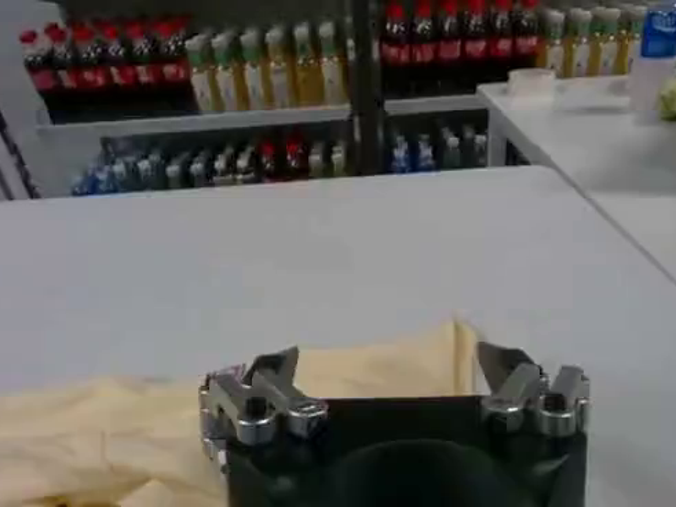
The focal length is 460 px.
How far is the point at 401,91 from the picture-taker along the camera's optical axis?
127.0 centimetres

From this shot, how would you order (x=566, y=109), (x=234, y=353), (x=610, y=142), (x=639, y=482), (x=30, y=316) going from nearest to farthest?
(x=639, y=482) → (x=234, y=353) → (x=30, y=316) → (x=610, y=142) → (x=566, y=109)

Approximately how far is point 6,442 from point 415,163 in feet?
4.01

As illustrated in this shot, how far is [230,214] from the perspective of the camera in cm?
54.8

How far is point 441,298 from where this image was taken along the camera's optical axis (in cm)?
36.6

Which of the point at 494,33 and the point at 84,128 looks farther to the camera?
the point at 84,128

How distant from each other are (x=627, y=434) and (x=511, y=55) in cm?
121.4

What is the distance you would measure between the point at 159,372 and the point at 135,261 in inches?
7.09

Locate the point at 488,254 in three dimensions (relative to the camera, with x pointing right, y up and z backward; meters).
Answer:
(0.142, -0.001, -0.419)

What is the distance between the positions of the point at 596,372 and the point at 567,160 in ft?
1.37

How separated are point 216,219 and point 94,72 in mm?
1022

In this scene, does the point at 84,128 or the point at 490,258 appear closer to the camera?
the point at 490,258

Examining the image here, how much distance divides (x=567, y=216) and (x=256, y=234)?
333 mm

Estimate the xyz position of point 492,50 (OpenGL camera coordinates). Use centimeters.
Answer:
(42.0, 55.2, -121.3)

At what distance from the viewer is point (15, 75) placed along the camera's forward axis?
1838 mm

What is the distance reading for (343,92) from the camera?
1.28 meters

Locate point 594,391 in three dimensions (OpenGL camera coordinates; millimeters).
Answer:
(159, -86, -268)

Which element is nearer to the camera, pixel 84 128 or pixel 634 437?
pixel 634 437

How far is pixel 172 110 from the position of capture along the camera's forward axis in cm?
133.1

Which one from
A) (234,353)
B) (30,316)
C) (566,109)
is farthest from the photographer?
(566,109)

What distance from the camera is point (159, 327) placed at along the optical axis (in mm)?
374

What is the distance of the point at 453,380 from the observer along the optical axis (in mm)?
287

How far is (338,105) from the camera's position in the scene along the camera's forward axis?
1.29m
